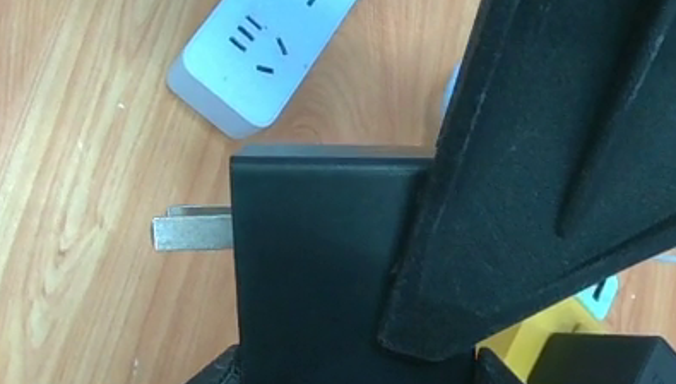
Q1. Find the distance between the white power strip near (264, 31) and the camera. Use cm. Just the number.
A1. 31.1

Q2. Which is closer to the camera if you compare the plug near (332, 239) and the surface at (582, 347)?
A2. plug near (332, 239)

Q3. How far is the white power strip near (264, 31) away from the plug near (332, 239)? Use cm. Just the number.
A3. 19.9

